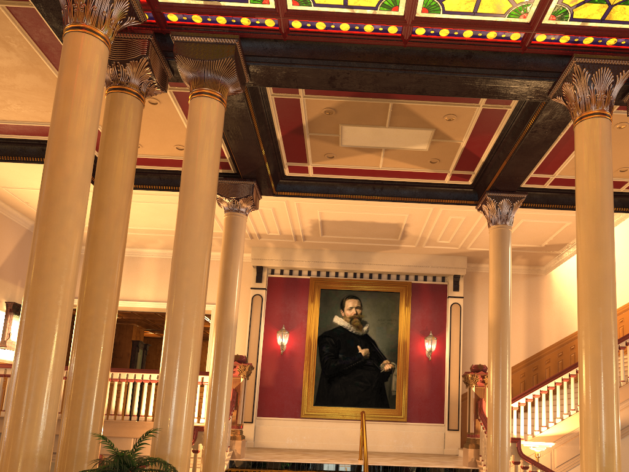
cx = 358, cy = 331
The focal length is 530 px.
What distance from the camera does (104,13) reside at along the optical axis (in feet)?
14.8

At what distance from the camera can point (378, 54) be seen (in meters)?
5.63

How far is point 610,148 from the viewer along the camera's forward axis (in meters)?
5.34

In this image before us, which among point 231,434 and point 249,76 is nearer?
point 249,76

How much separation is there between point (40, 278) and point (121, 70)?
7.97 ft

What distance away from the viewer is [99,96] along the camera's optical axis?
4.50m

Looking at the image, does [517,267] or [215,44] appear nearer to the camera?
[215,44]

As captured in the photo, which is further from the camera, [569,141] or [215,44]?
[569,141]

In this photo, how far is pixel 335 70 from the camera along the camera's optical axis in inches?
223

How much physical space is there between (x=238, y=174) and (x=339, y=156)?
1.83 meters

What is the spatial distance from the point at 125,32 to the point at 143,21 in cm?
32

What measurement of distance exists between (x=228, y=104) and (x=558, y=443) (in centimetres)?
753

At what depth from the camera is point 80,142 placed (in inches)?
170

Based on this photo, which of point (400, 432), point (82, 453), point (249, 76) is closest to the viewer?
point (82, 453)

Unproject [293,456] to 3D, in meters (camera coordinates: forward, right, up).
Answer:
(10.13, -1.16, -2.37)

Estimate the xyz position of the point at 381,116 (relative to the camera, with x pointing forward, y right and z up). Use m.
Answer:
(7.03, 0.29, 2.83)

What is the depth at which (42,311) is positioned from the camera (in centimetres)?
403

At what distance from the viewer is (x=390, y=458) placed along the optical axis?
1045cm

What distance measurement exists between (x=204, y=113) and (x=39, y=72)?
2762mm

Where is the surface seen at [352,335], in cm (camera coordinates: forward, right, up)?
(1310, -10, -10)

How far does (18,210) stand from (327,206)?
6.58 m

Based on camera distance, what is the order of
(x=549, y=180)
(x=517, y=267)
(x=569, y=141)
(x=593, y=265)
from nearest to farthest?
(x=593, y=265) < (x=569, y=141) < (x=549, y=180) < (x=517, y=267)

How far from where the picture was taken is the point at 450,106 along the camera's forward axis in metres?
6.69
